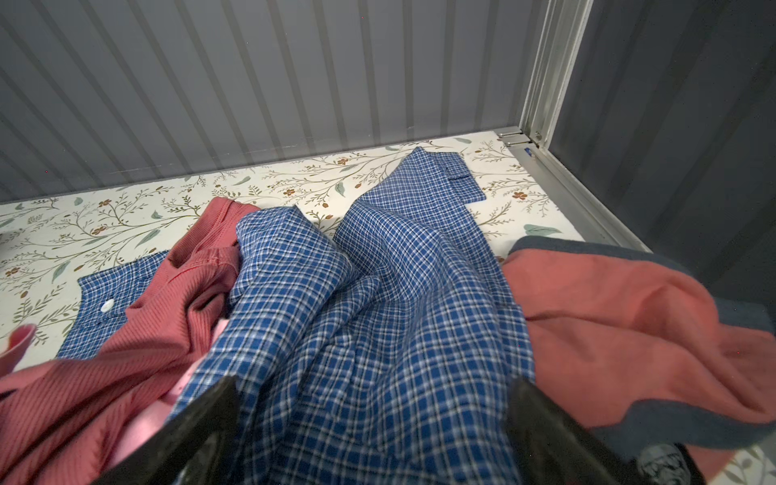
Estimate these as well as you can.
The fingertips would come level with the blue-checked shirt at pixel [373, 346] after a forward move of 41 mm.
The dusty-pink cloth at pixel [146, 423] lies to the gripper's left.
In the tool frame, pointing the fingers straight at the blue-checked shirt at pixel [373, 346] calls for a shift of 1 mm right and 24 mm down.
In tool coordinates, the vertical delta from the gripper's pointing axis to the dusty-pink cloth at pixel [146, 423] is 23 mm down.
